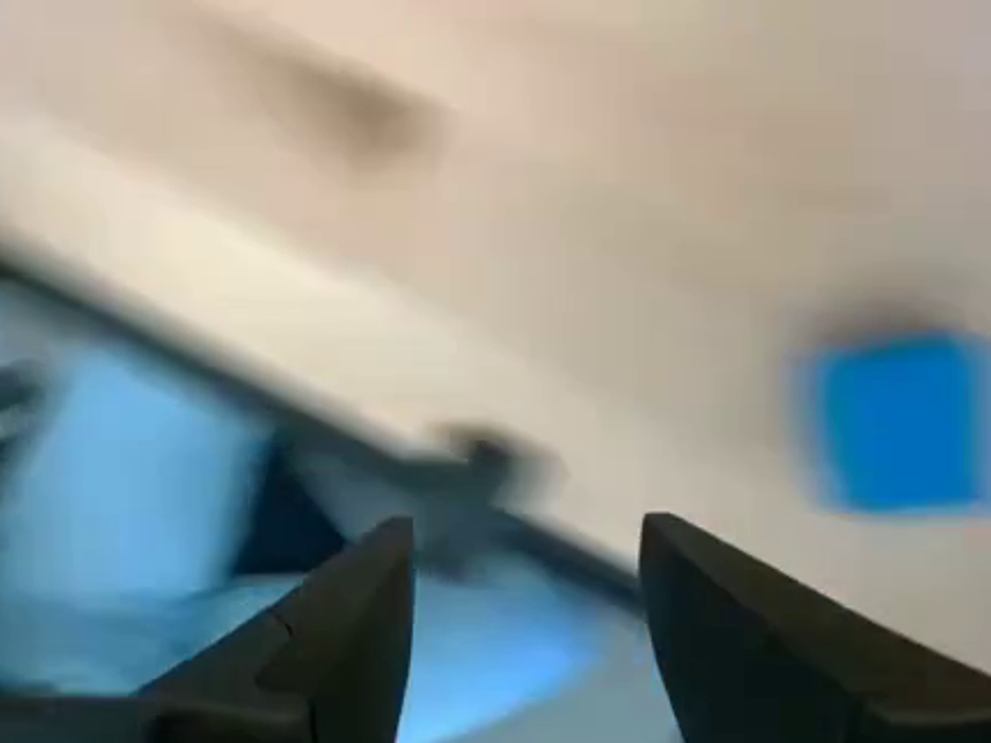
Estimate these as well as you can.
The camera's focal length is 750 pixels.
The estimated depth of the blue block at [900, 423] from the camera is 15.0cm.
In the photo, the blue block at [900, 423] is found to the right of the gripper.
